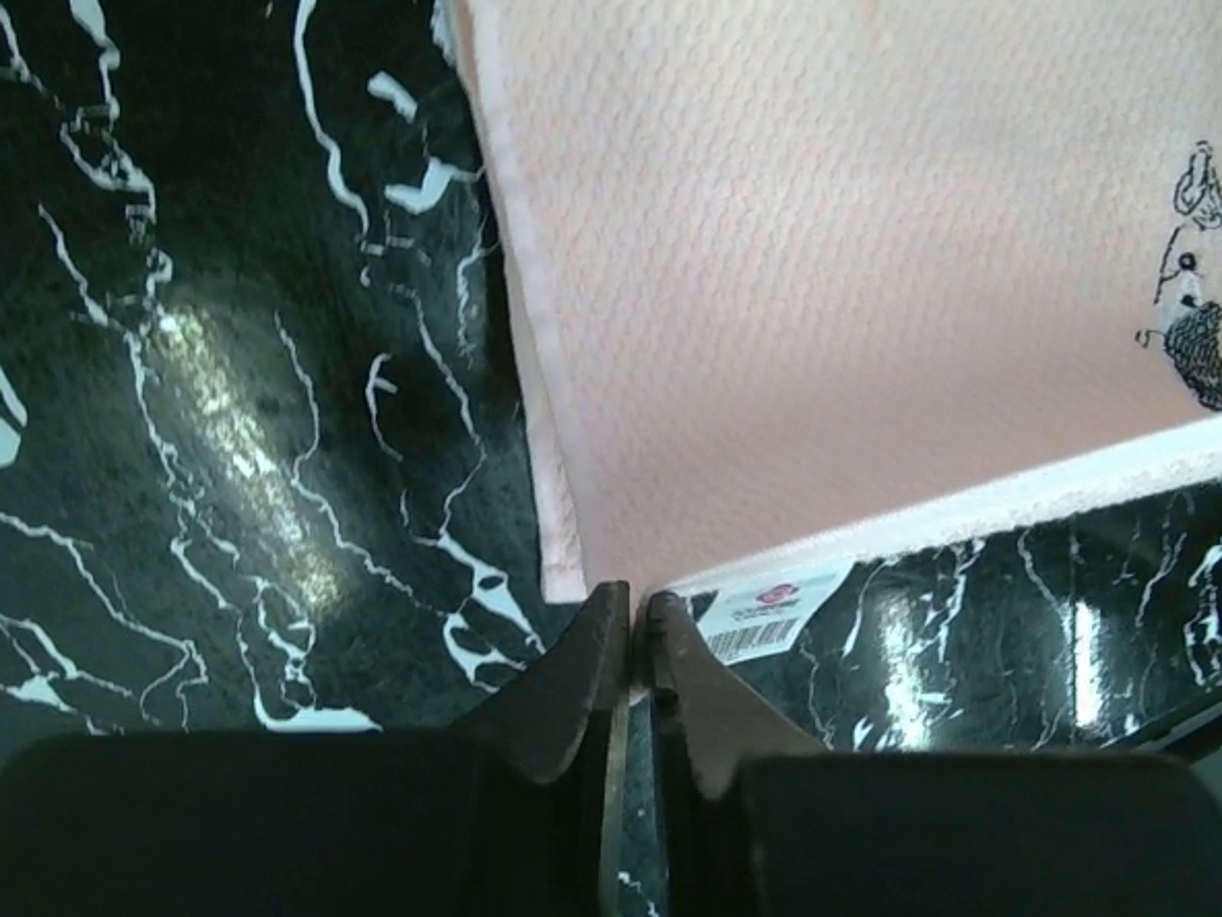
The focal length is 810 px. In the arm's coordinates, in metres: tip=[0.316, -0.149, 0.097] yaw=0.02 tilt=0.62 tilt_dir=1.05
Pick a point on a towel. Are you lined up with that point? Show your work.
Towel: at (882, 277)
Where the gripper would land if lowered straight down: (537, 474)
Gap right in the image ≈ 0.091 m
Gap up in the image ≈ 0.053 m
Image right, in the arm's axes = (cos(yaw), sin(yaw)) = (cos(0.02), sin(0.02)) = (1.000, 0.020)
Image up, in the arm's axes = (-sin(yaw), cos(yaw)) = (-0.020, 1.000)
Move = gap right × image right + gap up × image up = 0.091 × (1.000, 0.020) + 0.053 × (-0.020, 1.000) = (0.090, 0.055) m
Target = tip + move = (0.316, -0.149) + (0.090, 0.055) = (0.406, -0.094) m
Distance to move = √(0.090² + 0.055²) = 0.105 m
Lined up (within 0.02 m)? 0.105 ≥ 0.02, so no
